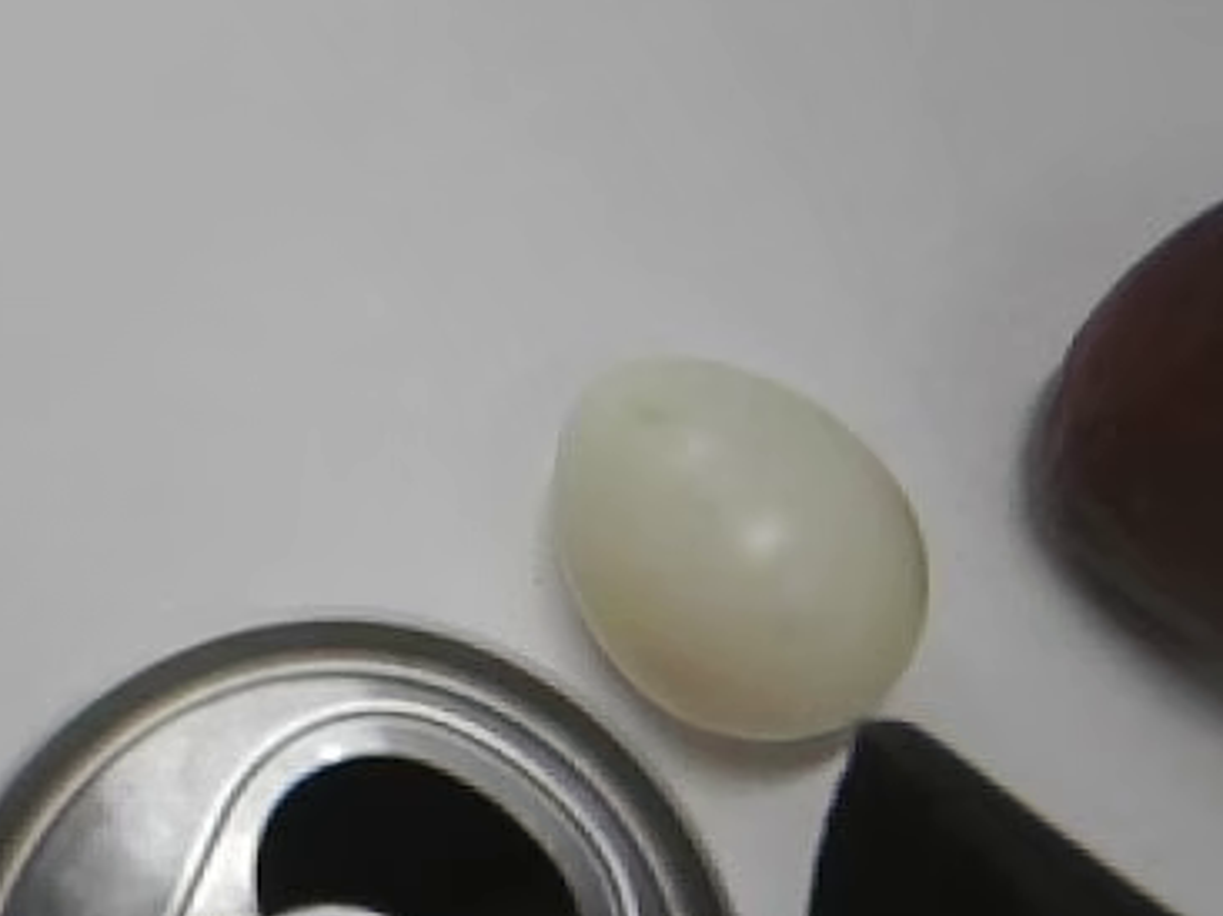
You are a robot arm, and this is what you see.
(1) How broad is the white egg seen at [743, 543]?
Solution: About 5.4 cm
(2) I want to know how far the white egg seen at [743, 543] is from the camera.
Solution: About 21.1 cm
